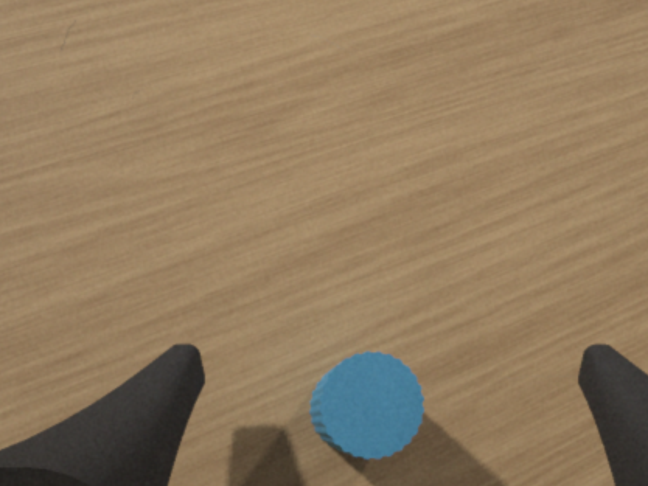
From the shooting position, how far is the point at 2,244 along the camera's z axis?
149 mm

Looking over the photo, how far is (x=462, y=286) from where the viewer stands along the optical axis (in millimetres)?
157

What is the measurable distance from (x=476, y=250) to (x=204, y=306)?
0.231ft

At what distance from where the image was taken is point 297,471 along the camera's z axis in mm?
140

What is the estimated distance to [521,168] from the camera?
0.551 feet

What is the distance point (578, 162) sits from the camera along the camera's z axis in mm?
170

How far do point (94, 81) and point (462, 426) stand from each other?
0.125 meters

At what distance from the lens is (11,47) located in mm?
163

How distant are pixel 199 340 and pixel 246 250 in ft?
0.080

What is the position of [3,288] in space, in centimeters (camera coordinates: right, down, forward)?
(-7.1, 1.0, 14.6)

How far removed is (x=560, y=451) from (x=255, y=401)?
76mm

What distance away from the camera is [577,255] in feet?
0.532

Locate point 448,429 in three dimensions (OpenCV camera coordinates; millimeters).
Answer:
(30, 46, 146)

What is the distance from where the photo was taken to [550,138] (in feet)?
0.562
